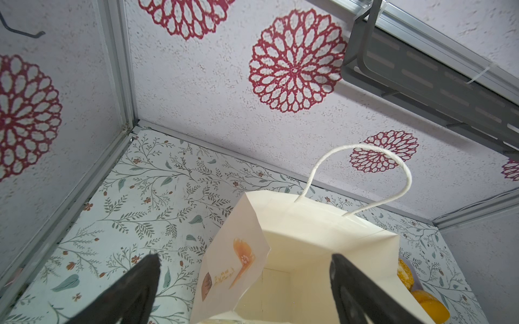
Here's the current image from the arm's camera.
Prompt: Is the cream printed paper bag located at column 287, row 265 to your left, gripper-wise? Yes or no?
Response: no

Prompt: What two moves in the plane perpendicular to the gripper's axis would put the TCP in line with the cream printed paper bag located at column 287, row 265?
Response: Go 9.4 cm right and 26.7 cm down.

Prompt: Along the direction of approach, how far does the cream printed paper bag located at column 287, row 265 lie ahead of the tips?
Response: Close to 18.6 cm.

